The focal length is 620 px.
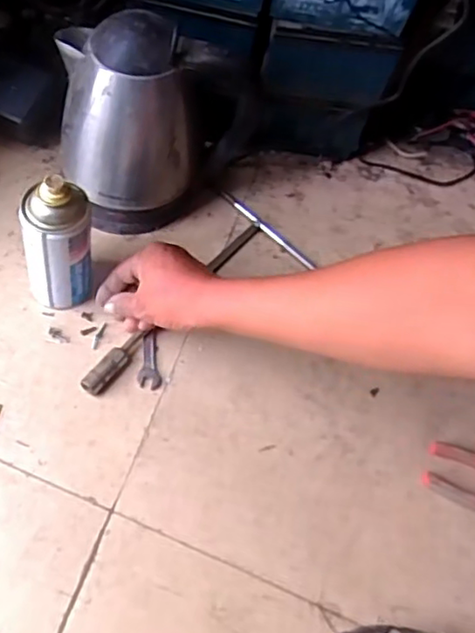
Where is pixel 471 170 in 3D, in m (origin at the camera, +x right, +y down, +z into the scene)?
(0.334, -0.212, 0.905)

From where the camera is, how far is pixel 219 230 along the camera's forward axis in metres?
0.755

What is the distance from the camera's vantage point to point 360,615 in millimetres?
597

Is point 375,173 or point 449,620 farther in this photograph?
point 375,173

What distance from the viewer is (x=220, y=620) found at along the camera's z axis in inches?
22.55

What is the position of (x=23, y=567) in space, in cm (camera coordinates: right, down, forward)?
(-18.3, 20.9, 55.8)

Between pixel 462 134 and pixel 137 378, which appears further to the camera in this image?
pixel 462 134

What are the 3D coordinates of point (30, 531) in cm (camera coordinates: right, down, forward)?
(-18.1, 18.4, 56.9)

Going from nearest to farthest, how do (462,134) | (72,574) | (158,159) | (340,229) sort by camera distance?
(72,574) → (158,159) → (340,229) → (462,134)

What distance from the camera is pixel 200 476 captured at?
0.621 meters

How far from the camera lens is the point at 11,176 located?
2.422 ft

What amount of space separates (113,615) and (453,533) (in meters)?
0.320

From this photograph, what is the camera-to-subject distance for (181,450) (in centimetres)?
62.7

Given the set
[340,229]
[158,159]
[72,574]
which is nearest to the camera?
[72,574]

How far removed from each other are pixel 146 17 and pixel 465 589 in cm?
60.3

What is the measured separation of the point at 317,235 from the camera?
2.596 feet

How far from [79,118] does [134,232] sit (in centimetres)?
16.2

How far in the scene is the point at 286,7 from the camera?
25.93 inches

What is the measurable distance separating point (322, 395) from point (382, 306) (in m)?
0.260

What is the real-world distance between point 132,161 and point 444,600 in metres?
0.501

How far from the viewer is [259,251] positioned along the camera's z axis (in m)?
0.759

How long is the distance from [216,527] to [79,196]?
0.326 meters

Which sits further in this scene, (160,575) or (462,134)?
(462,134)
